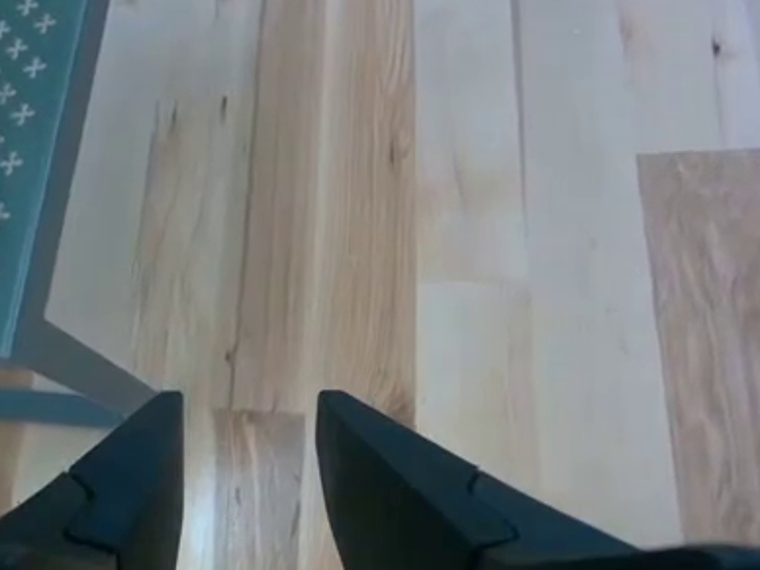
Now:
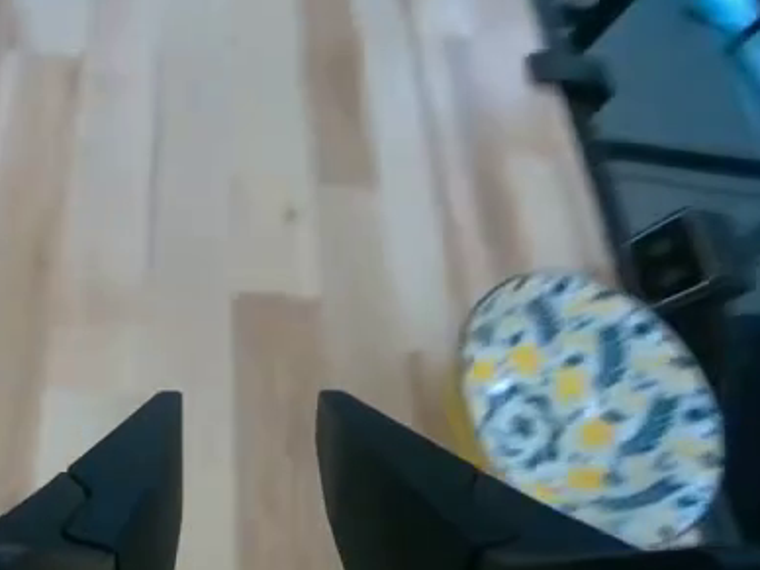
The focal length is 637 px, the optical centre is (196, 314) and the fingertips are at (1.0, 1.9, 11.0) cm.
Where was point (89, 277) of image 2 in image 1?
[451, 159]
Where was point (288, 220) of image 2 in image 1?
[714, 56]
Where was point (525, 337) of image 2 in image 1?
out of view
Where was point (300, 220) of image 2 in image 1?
[733, 53]
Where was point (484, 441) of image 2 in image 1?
out of view
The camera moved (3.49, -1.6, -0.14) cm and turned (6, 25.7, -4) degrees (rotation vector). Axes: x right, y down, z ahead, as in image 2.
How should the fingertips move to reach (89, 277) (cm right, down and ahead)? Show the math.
In image 1: (451, 159)
Lens distortion: small
Without the rotation = (451, 159) rotated by (-6, -25.7, 4) degrees = (158, 244)
Disparity in x = 158 − 89 = 69 px
Pixels from centre = 158 − 196 = -38 px
Depth = (focal length × move right − pixels from centre × move ahead) ÷ disparity = (637 × 3.49 − (-38) × (-0.14)) ÷ 69 = (2223.13 − 5.32) ÷ 69 = 2217.81 ÷ 69 = 32.1 cm
Right of the camera = (x − centre x) × depth ÷ focal length = (89 − 196) × 32.1 ÷ 637 = -5.4 cm
Down from the camera = (y − centre y) × depth ÷ focal length = (277 − 314) × 32.1 ÷ 637 = -1.9 cm
From the fingertips = (right, down, depth) − fingertips = (-5.4, -1.9, 32.1) − (1.0, 1.9, 11.0) = (-6.4, -3.8, 21.1) cm
Between the fingers? no
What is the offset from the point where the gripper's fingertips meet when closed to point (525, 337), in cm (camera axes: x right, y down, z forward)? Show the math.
In image 1: out of view, so can't triangulate
Depth by eye ≈ 31.4 cm
Right of the camera ≈ 16.4 cm
Down from the camera ≈ 1.2 cm
From the fingertips = (right, down, depth) − fingertips = (16.4, 1.2, 31.4) − (1.0, 1.9, 11.0) = (15.4, -0.7, 20.4) cm
Between the fingers? no
